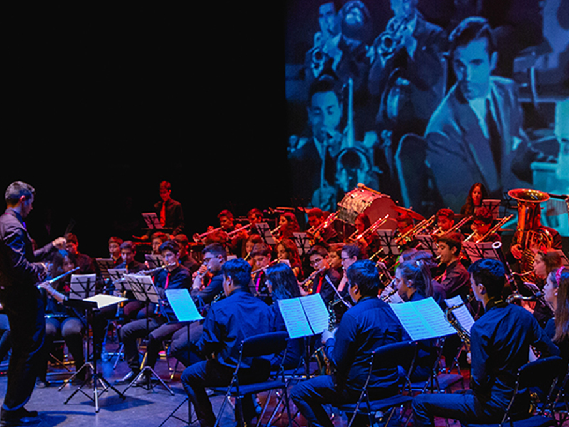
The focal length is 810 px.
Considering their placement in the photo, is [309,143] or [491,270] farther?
[309,143]

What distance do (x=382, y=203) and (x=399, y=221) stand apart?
2.21 ft

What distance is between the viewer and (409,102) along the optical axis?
13.6 m

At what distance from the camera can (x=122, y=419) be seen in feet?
22.7

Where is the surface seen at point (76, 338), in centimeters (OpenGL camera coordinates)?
(-211, -126, -820)

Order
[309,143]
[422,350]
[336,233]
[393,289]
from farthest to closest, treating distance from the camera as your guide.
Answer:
[309,143] > [336,233] > [393,289] > [422,350]

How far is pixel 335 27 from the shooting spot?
14.6 meters

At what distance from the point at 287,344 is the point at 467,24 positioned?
27.0 ft

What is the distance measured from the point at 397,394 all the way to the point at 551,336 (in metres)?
1.19

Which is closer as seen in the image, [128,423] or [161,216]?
[128,423]

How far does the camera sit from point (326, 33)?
14.7 metres

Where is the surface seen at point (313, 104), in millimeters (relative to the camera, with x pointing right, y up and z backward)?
(548, 2041, -14996)

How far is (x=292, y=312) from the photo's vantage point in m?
5.86

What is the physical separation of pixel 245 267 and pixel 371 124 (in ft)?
27.4

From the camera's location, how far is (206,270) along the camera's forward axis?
833 centimetres

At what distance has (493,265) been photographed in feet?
16.3

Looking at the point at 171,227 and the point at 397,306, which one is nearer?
the point at 397,306

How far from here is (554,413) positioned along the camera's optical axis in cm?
528

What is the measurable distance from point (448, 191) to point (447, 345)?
6189 millimetres

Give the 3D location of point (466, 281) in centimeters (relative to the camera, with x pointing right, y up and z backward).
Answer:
(170, -64, -756)

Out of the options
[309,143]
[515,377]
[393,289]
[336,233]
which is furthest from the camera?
[309,143]

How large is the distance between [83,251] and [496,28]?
821 cm

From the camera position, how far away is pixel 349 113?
1448cm
